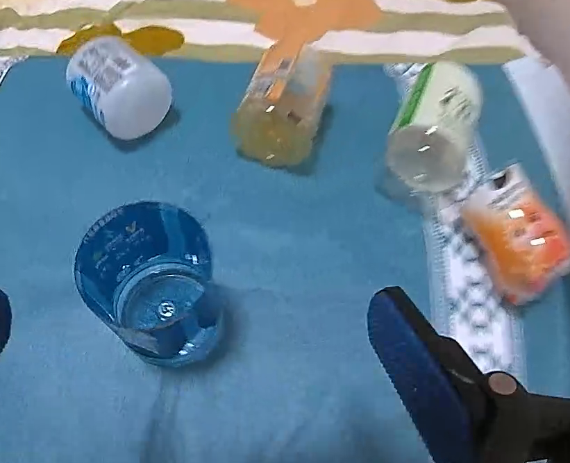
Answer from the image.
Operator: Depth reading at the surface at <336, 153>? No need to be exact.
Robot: I'd say 13 inches.
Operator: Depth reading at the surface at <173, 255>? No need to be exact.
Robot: I'd say 9 inches.
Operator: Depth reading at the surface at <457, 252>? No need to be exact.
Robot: I'd say 12 inches.
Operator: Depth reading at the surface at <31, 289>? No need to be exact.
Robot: I'd say 10 inches.
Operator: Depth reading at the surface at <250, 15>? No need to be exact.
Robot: I'd say 27 inches.
